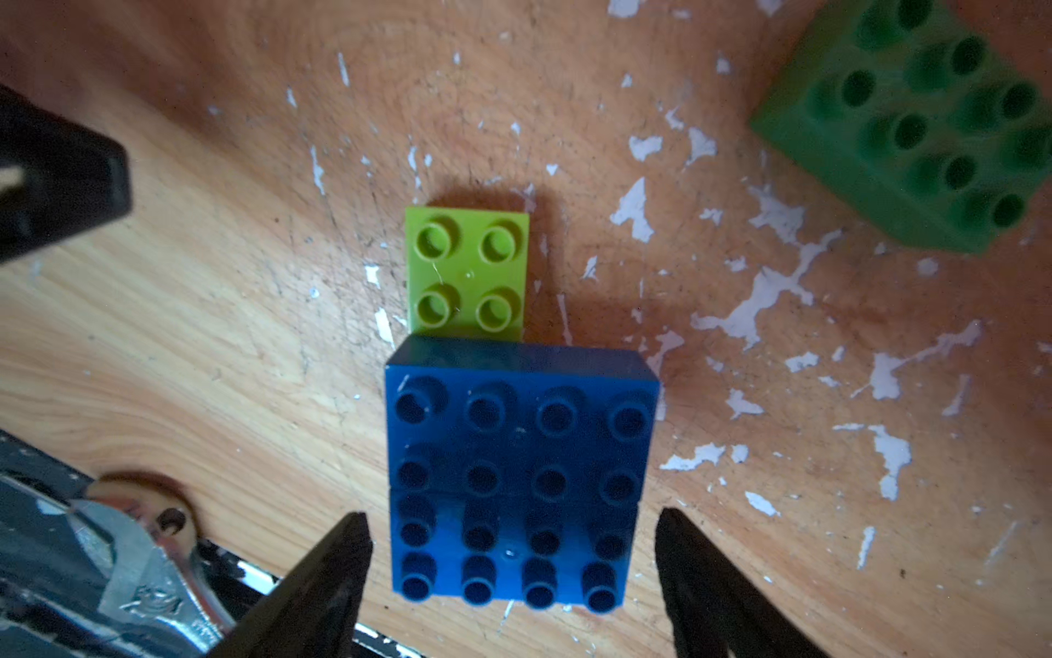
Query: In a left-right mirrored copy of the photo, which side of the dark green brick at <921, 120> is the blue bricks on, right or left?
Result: right
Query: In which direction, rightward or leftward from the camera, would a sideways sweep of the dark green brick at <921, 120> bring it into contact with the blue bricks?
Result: leftward
